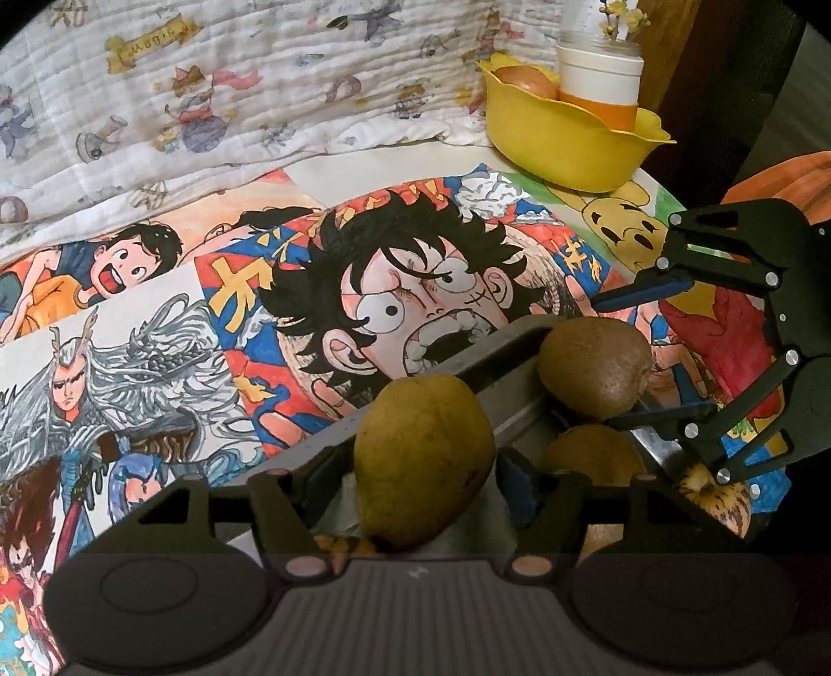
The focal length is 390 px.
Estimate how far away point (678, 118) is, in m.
0.367
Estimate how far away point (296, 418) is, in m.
0.187
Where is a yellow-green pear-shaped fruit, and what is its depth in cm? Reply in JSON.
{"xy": [425, 446], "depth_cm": 13.2}
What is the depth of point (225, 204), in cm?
27.1
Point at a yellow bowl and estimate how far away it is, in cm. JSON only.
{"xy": [558, 142], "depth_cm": 29.0}
